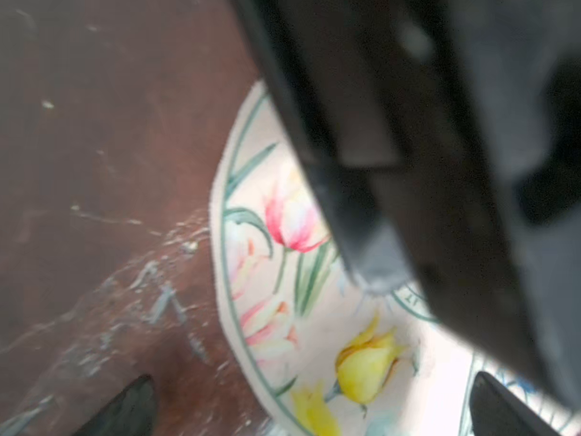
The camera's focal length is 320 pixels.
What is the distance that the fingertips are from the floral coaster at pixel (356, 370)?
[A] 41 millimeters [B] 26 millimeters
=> [B] 26 millimeters
